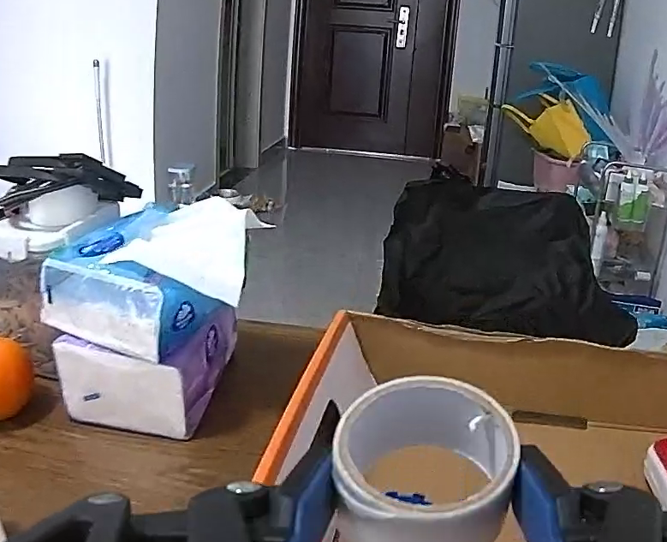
the spot at [501, 141] depth from viewpoint: 2.91 m
the spot at [171, 23] distance to camera: 2.66 m
the spot at [57, 448] distance from viewpoint: 0.41 m
the spot at [584, 374] z distance from camera: 0.44 m
far object the spot at [636, 425] vs the spot at [576, 285]: The spot at [576, 285]
straight-line distance the spot at [584, 374] to the spot at [501, 141]: 2.63 m
